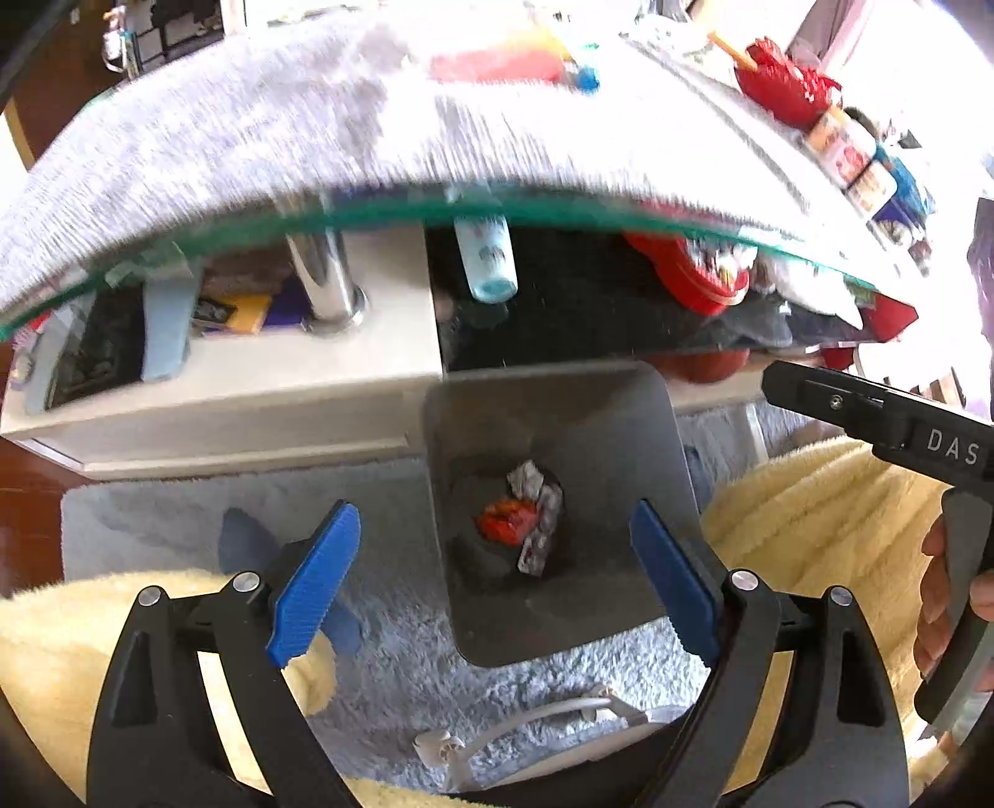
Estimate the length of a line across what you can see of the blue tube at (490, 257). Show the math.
Actual size ≈ 4.0 cm
Edges: (462, 263), (512, 254)
Size in pixels = sqrt((512 - 462)^2 + (263 - 254)^2) = 51 px
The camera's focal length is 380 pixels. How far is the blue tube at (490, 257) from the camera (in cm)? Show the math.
Depth = focal length * actual size / size in pixels = 380 * 4.0 / 51 = 29.8 cm
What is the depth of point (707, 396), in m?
0.515
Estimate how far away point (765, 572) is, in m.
0.270
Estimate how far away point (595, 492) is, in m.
0.251
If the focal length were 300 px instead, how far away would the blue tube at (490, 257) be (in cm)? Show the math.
Depth = focal length * actual size / size in pixels = 300 * 4.0 / 51 = 23.5 cm
